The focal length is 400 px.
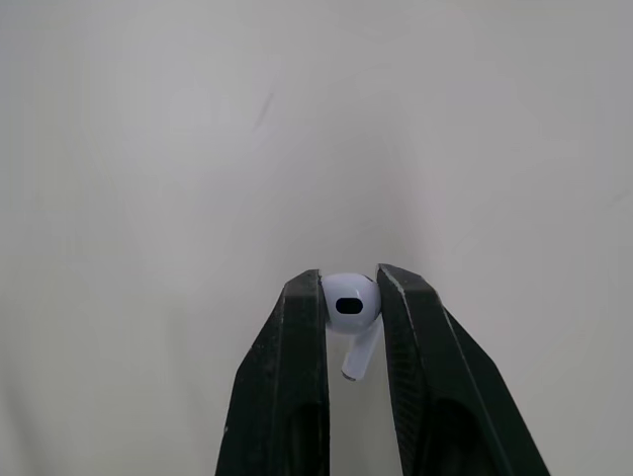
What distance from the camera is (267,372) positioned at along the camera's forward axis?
0.07m

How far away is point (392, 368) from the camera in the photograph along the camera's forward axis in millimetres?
81

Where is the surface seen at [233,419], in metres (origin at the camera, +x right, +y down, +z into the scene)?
(-0.013, 0.028, 0.061)

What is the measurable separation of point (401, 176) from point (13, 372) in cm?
15.6

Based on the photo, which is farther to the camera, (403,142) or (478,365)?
(403,142)

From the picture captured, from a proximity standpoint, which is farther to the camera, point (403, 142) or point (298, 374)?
point (403, 142)

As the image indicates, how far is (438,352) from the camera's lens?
6.6 cm

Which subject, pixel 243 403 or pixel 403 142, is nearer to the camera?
pixel 243 403

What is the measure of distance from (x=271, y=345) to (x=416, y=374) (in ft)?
0.08

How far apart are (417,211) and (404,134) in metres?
0.03

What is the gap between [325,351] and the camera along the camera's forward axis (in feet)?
0.22

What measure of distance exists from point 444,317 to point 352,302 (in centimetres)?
2.6

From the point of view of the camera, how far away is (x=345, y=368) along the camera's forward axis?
4.25 inches

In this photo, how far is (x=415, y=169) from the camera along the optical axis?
0.15 meters

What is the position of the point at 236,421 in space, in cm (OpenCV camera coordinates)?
(-1.2, 2.8, 6.0)

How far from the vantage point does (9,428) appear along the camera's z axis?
0.447 feet

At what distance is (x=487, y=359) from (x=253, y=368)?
0.04 m

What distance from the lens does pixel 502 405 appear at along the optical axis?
6.0 centimetres

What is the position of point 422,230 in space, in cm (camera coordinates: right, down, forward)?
(4.1, -0.3, 15.3)

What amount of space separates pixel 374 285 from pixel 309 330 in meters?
0.03

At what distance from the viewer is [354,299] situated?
0.09 m
